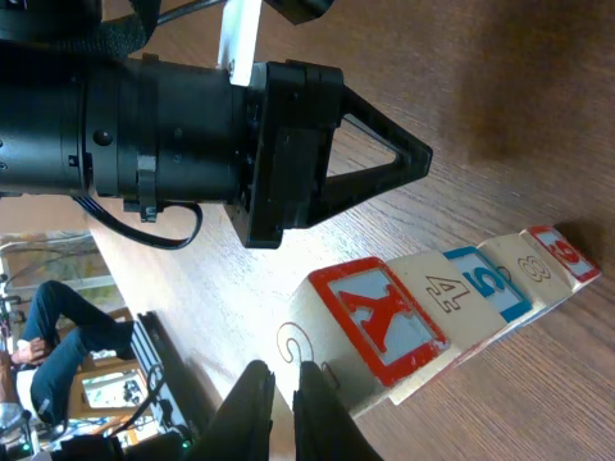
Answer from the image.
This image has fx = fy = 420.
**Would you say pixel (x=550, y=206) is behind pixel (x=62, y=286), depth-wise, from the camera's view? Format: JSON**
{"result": false}

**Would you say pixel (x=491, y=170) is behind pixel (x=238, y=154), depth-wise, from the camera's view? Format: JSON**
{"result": true}

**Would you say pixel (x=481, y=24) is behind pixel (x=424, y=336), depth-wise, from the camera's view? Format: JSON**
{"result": true}

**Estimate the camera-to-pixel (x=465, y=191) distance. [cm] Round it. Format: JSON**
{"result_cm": 23}

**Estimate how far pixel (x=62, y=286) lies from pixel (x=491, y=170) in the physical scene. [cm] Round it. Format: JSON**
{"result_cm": 171}

